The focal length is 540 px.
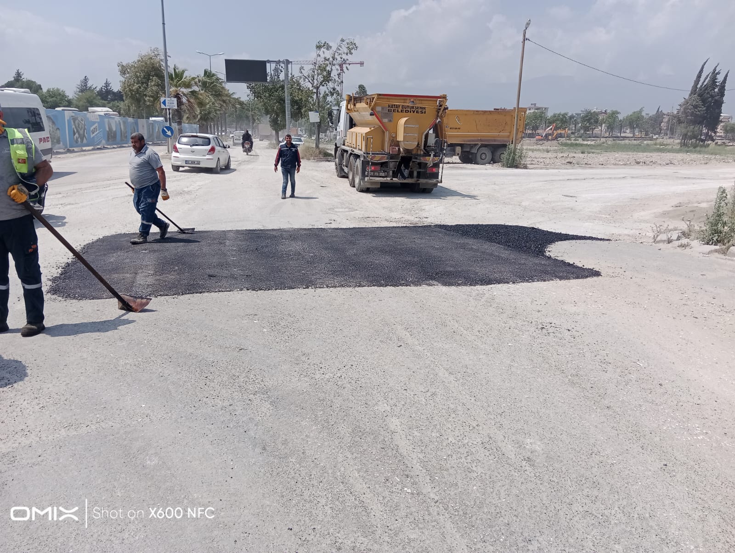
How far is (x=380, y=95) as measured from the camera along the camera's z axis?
52.0ft

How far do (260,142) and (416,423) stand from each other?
3021 inches

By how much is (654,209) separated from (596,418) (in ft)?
41.9

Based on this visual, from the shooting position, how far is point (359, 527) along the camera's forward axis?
2.65m

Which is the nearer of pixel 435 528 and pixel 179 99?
pixel 435 528

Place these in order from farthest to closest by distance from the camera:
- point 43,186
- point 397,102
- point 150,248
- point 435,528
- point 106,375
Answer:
1. point 397,102
2. point 150,248
3. point 43,186
4. point 106,375
5. point 435,528

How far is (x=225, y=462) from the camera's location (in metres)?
3.11

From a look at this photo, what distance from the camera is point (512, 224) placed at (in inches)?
464

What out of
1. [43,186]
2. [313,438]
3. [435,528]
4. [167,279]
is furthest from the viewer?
[167,279]

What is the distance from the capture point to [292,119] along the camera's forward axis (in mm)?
43531

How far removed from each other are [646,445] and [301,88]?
4000cm

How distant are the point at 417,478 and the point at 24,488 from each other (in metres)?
2.08

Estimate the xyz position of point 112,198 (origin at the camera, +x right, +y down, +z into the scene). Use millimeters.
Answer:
(-6611, -2017, 14094)

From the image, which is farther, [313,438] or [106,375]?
[106,375]

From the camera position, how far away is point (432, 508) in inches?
110

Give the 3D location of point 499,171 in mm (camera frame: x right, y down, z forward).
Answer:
(6501, -5190, 26781)

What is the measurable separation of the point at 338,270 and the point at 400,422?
12.7 ft

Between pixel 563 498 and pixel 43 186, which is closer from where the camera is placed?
pixel 563 498

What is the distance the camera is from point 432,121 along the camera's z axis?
16266mm

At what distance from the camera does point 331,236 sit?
9672 millimetres

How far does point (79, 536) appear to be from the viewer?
2.56 metres

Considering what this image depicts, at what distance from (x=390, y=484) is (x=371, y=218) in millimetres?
9622

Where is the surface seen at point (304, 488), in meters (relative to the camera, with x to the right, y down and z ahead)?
(-0.34, 1.14, 2.91)
